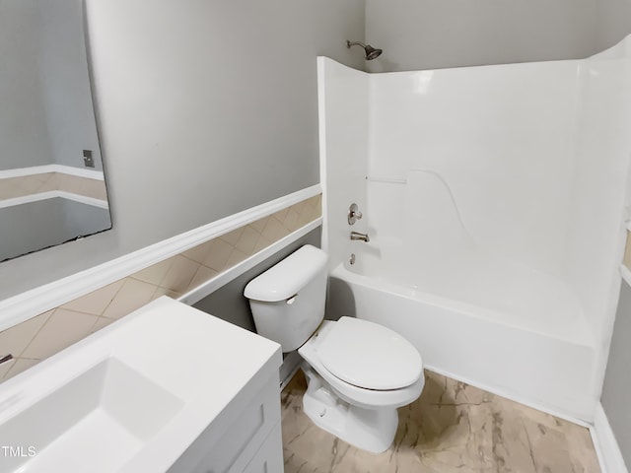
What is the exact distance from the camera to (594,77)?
161 cm

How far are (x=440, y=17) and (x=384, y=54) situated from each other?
14.5 inches

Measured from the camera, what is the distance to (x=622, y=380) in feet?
4.21

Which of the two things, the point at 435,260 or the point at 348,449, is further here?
the point at 435,260

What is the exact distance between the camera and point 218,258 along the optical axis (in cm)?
125

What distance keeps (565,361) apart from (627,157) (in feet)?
2.85

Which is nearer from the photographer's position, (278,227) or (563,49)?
(278,227)

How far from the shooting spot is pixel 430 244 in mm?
2209

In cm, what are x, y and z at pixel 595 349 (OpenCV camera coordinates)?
(117, 47, 145)

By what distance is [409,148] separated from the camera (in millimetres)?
2232

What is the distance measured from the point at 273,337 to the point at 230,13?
1217mm

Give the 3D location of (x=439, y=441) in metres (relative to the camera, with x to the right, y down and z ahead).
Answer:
(0.53, 0.88, 1.49)

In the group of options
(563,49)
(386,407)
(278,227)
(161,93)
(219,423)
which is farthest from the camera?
(563,49)

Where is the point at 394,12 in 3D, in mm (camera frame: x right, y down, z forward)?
(488, -1380, 2139)

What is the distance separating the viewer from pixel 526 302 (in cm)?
201

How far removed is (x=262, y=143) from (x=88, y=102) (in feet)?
2.16

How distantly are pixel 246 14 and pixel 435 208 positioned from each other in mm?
1490

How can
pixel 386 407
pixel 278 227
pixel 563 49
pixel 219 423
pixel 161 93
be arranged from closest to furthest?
pixel 219 423, pixel 161 93, pixel 386 407, pixel 278 227, pixel 563 49

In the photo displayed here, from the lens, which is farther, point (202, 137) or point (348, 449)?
point (348, 449)

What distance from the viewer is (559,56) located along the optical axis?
1.83 m

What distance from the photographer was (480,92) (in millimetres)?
1949

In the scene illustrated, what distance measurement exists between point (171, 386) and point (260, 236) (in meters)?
0.79

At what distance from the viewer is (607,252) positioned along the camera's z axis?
4.64 ft
